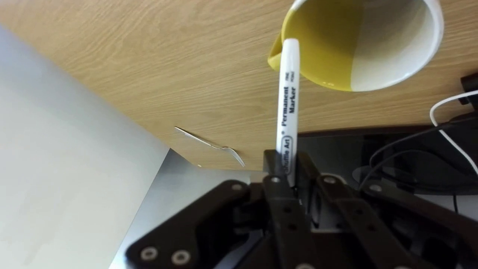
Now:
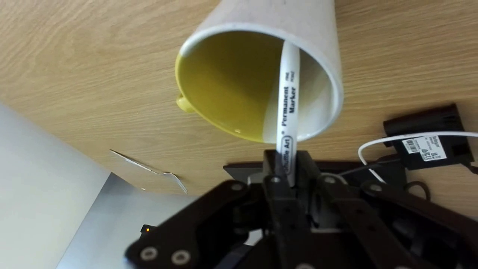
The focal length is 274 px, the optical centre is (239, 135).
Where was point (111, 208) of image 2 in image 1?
[168, 185]
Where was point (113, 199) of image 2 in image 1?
[170, 177]
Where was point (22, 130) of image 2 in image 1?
[96, 112]
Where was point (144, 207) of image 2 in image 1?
[199, 183]
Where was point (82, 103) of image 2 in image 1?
[157, 81]
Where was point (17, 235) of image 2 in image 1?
[96, 204]
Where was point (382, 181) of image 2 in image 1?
[452, 143]
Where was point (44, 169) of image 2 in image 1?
[115, 147]
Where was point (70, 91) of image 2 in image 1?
[148, 70]
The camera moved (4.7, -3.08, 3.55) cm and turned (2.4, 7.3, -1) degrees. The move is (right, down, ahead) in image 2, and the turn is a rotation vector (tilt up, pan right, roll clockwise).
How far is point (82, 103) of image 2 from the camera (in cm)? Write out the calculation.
Match in image 1: (157, 81)
Lens distortion: small
With the camera's turn undone = (157, 81) rotated by (-2.4, -7.3, 1) degrees = (119, 89)
Parallax in x = 119 - 82 = 37 px
Pixels from centre = 119 - 239 = -120 px
Depth = (focal length * move right - pixels from centre * move ahead) / parallax = (274 * 4.7 - (-120) * 3.55) / 37 = (1287.8 - (-426)) / 37 = 1713.8 / 37 = 46.3 cm
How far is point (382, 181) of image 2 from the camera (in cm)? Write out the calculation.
Match in image 1: (452, 143)
Lens distortion: small
With the camera's turn undone = (452, 143) rotated by (-2.4, -7.3, 1) degrees = (401, 157)
Parallax in y = 157 - 181 = -24 px
Pixels from centre = 157 - 135 = 22 px
Depth = (focal length * move down - pixels from centre * move ahead) / parallax = (274 * (-3.08) - 22 * 3.55) / (-24) = (-843.92 - 78.1) / (-24) = -922.02 / (-24) = 38.4 cm
